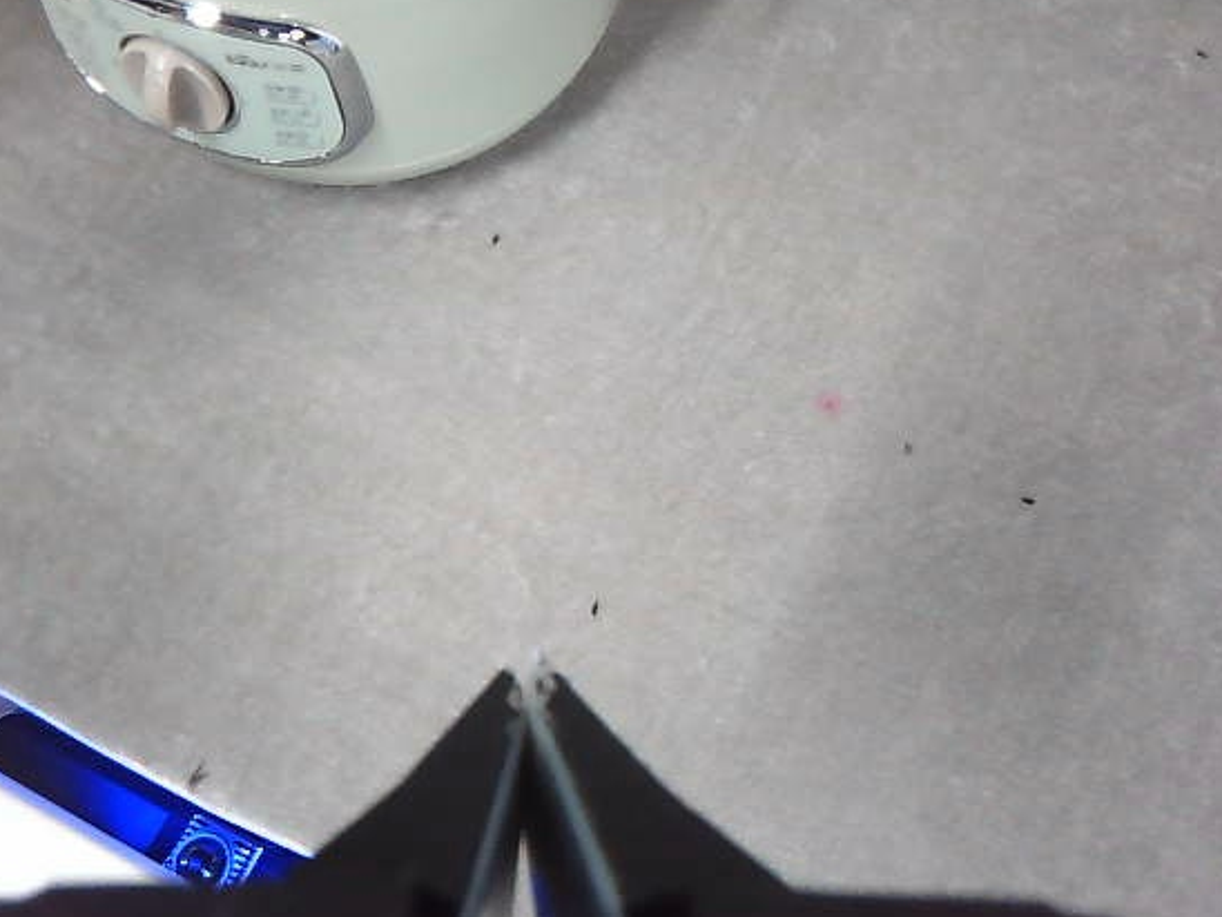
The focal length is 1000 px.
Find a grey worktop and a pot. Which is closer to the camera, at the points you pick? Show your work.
Grey worktop: at (877, 302), depth: about 44.3 cm
Pot: at (331, 68), depth: about 34.0 cm
Comparison: 34.0 < 44.3
Closer to the camera: pot
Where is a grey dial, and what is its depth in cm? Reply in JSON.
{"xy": [175, 83], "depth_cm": 34.3}
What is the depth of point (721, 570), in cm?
41.1
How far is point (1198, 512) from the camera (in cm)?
42.6
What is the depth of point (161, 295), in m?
0.43
